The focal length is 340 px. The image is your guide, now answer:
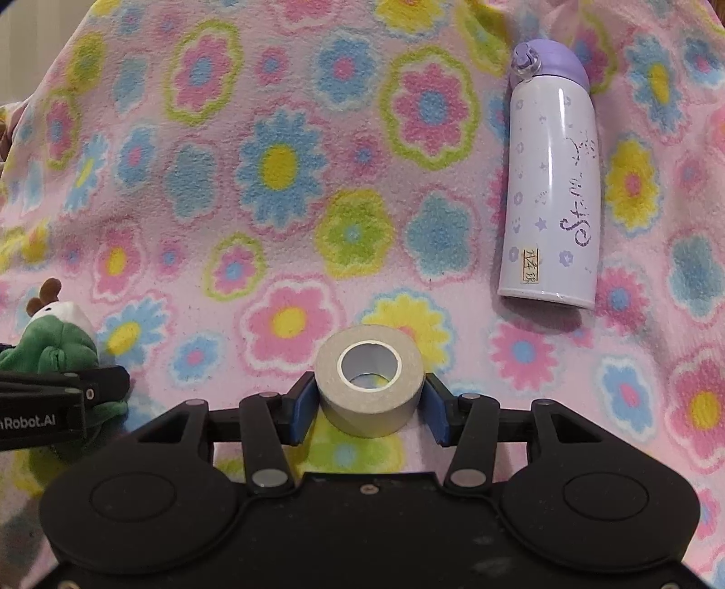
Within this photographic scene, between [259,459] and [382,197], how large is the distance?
0.179 metres

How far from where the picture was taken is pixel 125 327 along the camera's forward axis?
7.22 inches

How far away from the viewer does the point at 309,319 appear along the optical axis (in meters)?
0.195

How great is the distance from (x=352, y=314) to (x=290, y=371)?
0.051 meters

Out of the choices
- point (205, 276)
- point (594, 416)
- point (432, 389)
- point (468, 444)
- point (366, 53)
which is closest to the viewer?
point (468, 444)

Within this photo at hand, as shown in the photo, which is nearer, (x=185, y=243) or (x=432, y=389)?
(x=432, y=389)

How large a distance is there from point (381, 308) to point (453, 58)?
17.4cm

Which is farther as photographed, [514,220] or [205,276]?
[205,276]

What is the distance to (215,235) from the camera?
218 millimetres

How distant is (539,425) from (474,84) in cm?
21.2

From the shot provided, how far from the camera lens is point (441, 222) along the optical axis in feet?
0.694

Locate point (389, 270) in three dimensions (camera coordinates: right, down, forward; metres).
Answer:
(0.012, -0.018, 0.217)

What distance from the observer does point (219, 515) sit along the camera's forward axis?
0.142ft

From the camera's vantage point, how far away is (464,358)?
176 mm

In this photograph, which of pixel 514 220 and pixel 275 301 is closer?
pixel 514 220

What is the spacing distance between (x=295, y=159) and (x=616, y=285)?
0.739 ft

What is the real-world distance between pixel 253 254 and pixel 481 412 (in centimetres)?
18.3

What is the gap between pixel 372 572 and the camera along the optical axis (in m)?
0.036

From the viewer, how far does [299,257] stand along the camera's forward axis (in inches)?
8.65

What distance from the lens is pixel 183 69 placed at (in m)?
0.178

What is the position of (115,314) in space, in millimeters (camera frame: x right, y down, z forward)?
(-183, 11, 191)

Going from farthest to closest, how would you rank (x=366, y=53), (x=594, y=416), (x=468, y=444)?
(x=366, y=53)
(x=594, y=416)
(x=468, y=444)

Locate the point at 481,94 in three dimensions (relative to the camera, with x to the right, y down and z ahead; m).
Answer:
(0.075, -0.139, 0.191)
